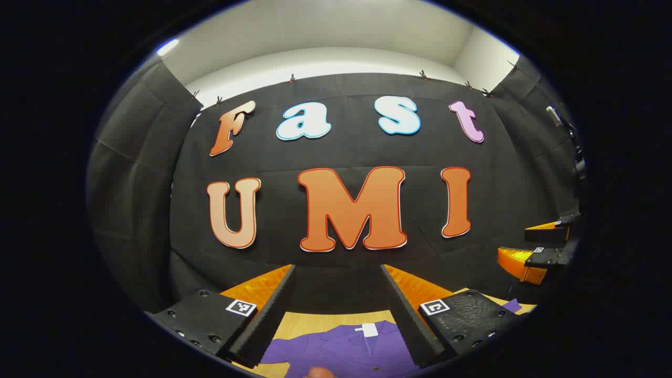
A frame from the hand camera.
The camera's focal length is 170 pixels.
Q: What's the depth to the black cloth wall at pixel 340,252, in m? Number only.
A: 0.570
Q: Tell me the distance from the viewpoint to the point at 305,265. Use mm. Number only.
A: 572
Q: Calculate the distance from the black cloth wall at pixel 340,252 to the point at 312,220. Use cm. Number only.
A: 16.7
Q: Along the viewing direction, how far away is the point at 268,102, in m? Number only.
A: 0.680
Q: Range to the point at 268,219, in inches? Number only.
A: 23.3
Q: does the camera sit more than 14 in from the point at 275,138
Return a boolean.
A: True
